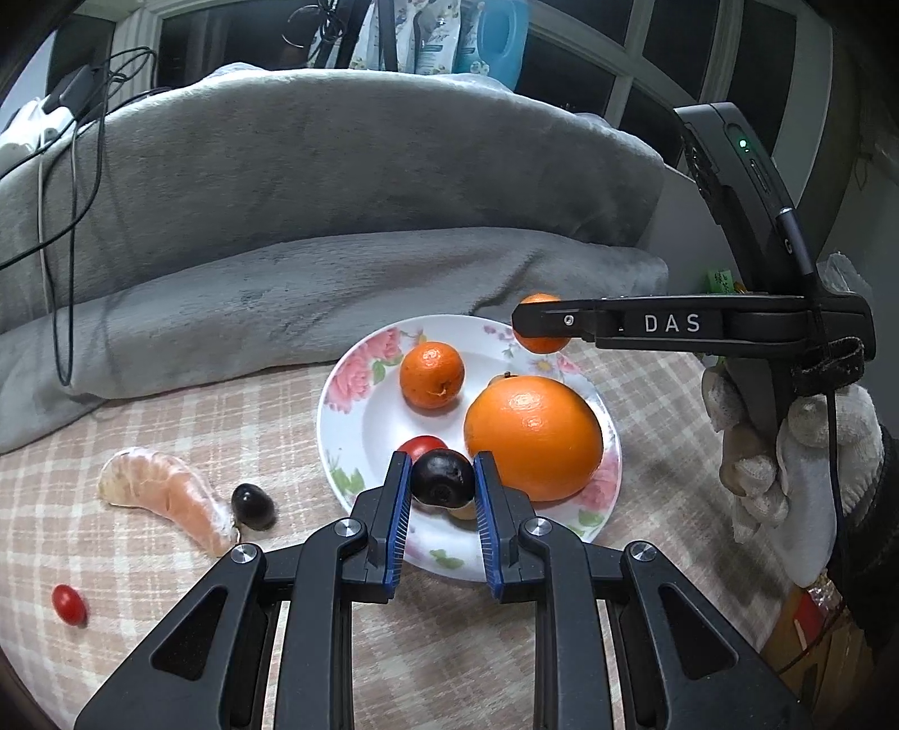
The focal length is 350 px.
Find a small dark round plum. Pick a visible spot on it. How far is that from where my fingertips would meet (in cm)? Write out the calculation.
Where the fingertips would meet: at (442, 462), depth ≈ 13.1 cm
Small dark round plum: at (441, 480), depth ≈ 11.2 cm
Forward = object depth − fingertip depth = 11.2 − 13.1 = -1.9 cm
Right of the fingertips ≈ 0.0 cm
Down from the fingertips ≈ 0.1 cm
Straight-line distance = √(forward² + right² + down²) = √((-1.9)² + 0.0² + 0.1²) = 1.9 cm
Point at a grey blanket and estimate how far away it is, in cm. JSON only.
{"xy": [291, 302], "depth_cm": 21.0}
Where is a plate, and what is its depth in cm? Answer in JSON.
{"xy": [363, 419], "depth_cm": 19.3}
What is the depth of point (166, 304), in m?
0.170
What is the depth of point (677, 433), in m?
0.252
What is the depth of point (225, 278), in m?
0.190
